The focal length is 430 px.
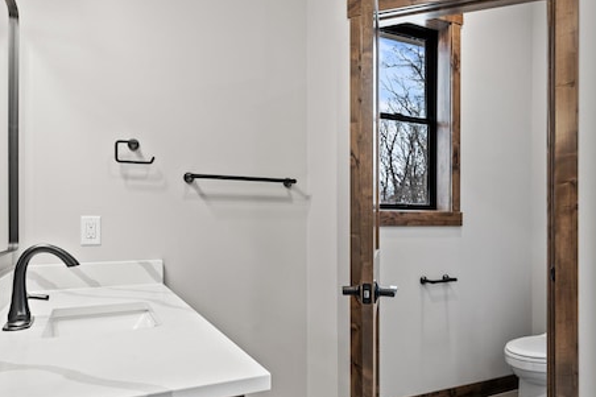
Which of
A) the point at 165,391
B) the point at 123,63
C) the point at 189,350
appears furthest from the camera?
the point at 123,63

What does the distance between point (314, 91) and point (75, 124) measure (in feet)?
3.74

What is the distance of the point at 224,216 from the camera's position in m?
2.09

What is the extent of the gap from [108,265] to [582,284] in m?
1.86

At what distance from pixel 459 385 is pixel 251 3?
2.52 metres

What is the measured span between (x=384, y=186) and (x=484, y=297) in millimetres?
985

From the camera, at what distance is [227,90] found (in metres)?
2.13

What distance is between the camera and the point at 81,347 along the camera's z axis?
92 cm

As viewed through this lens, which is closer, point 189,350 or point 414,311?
point 189,350

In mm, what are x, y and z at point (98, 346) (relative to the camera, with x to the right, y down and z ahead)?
(-444, 329, 934)

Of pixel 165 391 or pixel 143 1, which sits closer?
pixel 165 391

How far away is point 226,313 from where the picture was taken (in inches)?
81.7

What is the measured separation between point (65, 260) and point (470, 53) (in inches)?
103

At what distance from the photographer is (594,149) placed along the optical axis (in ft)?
5.28

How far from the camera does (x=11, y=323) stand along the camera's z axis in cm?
112

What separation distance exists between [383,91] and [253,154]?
1010 mm

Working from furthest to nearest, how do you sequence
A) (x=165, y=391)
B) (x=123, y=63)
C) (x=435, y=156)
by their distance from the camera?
(x=435, y=156), (x=123, y=63), (x=165, y=391)

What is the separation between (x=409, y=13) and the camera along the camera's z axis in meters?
1.96

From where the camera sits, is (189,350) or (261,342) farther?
(261,342)

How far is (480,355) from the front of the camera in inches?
108

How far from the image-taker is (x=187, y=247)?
2.00 metres

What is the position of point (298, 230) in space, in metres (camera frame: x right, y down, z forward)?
(0.00, 0.17, 2.27)

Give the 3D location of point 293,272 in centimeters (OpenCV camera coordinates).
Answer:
(-3, 39, 225)
